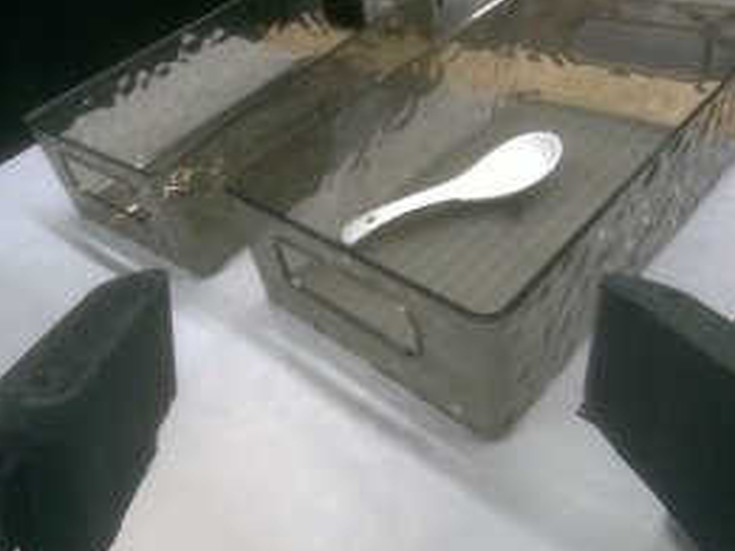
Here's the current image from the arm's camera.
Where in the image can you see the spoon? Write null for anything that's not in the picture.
column 453, row 187
